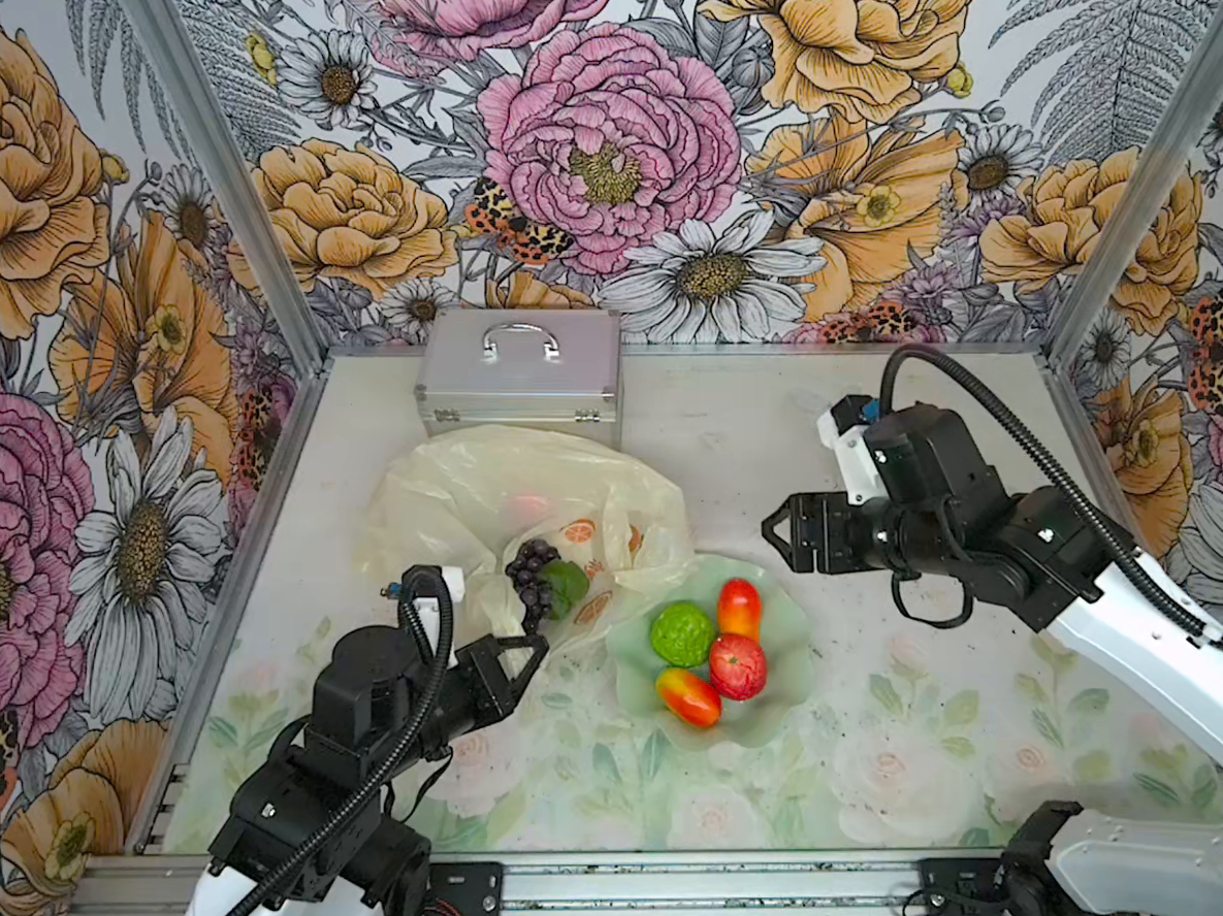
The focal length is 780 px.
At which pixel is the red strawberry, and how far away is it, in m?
(739, 668), 0.843 m
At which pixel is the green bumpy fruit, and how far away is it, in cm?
(680, 632), 87.3 cm
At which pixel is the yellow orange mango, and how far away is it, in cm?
(689, 696), 83.9 cm
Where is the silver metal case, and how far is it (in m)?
(480, 367), 1.016 m
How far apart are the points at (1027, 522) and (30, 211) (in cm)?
87.1
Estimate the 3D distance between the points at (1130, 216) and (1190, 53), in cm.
21.3
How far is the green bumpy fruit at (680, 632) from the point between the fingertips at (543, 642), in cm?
19.0
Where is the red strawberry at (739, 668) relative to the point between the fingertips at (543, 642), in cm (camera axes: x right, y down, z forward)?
19.6, 5.8, 10.3
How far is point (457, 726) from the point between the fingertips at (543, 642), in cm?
12.5
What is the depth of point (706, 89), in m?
0.967
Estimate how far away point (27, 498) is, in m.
0.709
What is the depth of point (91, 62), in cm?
79.5
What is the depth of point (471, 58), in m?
0.935
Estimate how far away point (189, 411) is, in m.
0.955
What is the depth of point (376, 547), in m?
0.876
